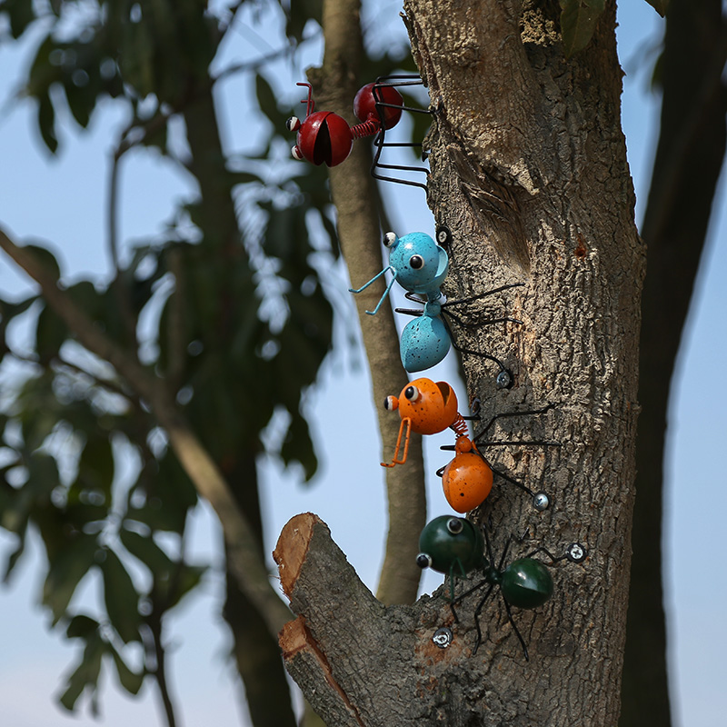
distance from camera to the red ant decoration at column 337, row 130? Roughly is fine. Approx. 106 cm
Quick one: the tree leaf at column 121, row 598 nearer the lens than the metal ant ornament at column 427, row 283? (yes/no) No
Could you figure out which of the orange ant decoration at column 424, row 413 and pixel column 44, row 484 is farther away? Pixel column 44, row 484
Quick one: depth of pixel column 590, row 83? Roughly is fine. Approx. 105 cm
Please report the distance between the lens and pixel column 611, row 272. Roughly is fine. Approx. 103 cm
